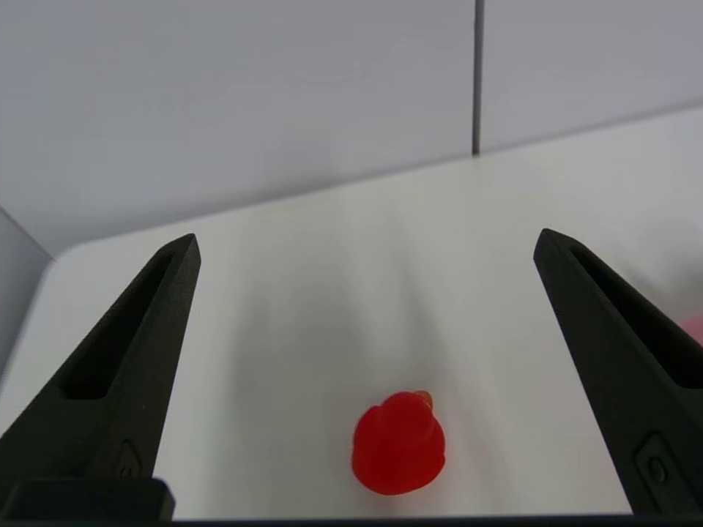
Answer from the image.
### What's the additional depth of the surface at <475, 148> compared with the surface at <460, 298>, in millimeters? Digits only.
88

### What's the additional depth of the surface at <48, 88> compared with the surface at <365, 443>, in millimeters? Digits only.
83

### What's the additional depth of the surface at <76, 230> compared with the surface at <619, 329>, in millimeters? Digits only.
326

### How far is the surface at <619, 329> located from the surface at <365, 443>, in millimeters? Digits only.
172

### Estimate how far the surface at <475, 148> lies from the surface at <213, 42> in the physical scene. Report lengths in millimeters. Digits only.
219

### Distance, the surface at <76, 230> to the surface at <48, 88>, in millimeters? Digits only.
139

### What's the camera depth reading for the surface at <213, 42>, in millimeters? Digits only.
311

